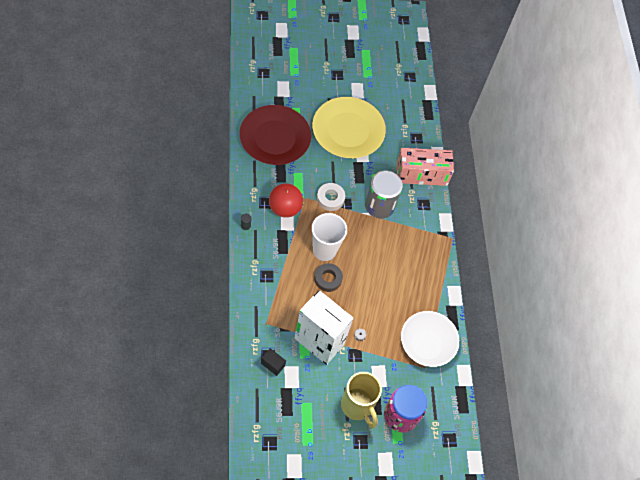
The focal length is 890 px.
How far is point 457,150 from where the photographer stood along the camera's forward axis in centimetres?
298.3

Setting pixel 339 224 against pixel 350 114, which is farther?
pixel 350 114

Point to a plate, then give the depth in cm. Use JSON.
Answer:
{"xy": [275, 134], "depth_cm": 221.9}

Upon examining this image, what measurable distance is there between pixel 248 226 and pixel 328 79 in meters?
0.494

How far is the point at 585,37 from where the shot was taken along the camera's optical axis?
2.050m

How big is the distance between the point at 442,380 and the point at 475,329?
0.748 metres

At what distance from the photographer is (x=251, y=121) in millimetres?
2220

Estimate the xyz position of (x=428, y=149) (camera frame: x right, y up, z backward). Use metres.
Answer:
(0.265, 0.221, -2.162)

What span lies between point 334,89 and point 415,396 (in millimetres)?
871

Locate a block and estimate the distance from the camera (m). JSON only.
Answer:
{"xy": [273, 361], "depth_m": 1.914}

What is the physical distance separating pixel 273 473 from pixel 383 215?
66.2 centimetres

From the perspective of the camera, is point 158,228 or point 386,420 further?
point 158,228

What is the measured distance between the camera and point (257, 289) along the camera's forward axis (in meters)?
2.028

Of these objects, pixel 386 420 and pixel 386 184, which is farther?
pixel 386 184

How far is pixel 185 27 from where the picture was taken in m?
3.109

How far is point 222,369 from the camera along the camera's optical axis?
255.7 centimetres

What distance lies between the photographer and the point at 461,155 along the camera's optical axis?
2.975 meters

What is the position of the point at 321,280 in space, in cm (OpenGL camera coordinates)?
(0.3, -9.3, -203.2)

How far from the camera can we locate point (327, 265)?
80.75 inches
